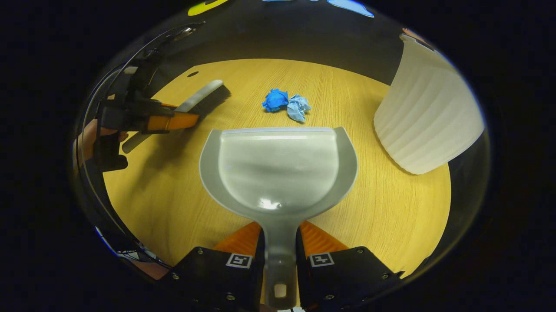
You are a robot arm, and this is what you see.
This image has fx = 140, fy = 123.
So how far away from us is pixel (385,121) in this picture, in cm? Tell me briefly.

I'd estimate 17.2 centimetres.

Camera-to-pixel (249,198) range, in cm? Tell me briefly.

Somewhere near 16.3 centimetres.

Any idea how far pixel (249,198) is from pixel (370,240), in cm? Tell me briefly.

Around 19.3 centimetres, point to point.

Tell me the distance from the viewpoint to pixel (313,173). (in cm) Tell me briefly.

Roughly 17.3 centimetres.

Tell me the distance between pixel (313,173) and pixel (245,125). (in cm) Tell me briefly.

I get 15.5 centimetres.

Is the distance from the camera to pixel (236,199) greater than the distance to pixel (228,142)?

nope

